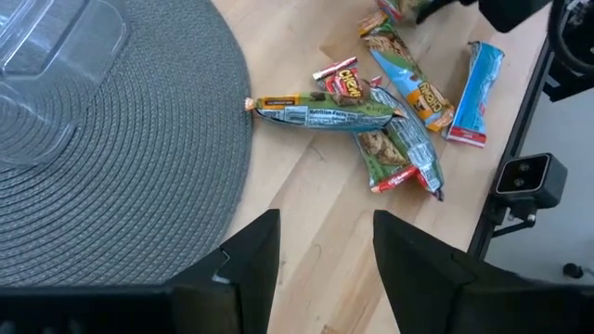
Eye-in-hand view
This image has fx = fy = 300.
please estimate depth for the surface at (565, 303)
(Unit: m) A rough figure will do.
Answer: 0.04 metres
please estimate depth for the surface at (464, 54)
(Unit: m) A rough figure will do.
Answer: 0.35 metres
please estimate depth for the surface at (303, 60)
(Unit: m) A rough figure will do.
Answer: 0.29 metres
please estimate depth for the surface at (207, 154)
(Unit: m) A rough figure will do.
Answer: 0.24 metres
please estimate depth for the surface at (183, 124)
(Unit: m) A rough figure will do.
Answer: 0.24 metres
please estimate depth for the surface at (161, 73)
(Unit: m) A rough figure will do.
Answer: 0.24 metres
